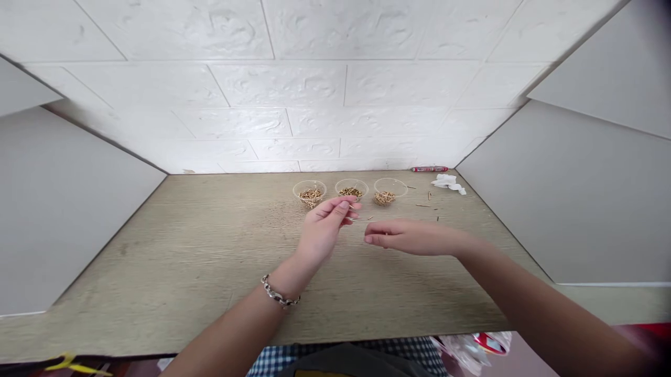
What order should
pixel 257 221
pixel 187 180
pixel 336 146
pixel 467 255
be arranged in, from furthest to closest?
pixel 187 180
pixel 336 146
pixel 257 221
pixel 467 255

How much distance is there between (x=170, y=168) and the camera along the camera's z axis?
0.439 metres

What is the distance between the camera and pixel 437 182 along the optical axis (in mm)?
422

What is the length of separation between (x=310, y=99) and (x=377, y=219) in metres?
0.320

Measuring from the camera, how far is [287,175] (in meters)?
0.456

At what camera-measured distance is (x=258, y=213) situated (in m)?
0.357

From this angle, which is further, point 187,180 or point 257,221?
point 187,180

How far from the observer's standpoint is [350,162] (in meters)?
0.444

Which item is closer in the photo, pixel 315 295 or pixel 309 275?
pixel 309 275

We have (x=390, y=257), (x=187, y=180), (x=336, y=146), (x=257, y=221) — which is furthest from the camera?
(x=187, y=180)

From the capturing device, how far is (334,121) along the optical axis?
32.6cm

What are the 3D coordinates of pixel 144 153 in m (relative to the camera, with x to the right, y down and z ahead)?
(-0.432, -0.112, 0.389)

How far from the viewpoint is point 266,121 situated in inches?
12.60

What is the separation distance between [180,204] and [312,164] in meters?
0.328

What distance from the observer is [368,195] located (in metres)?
0.396

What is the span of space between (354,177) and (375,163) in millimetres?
75

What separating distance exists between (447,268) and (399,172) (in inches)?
11.98

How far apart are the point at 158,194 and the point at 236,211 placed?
0.219m

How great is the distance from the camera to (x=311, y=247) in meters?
0.202

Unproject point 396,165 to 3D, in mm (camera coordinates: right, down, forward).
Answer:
(185, -90, 459)

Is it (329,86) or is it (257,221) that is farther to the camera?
(257,221)

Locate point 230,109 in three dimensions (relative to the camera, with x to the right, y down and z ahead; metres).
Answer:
(-0.177, -0.188, 0.297)

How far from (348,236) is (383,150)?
27.8 centimetres
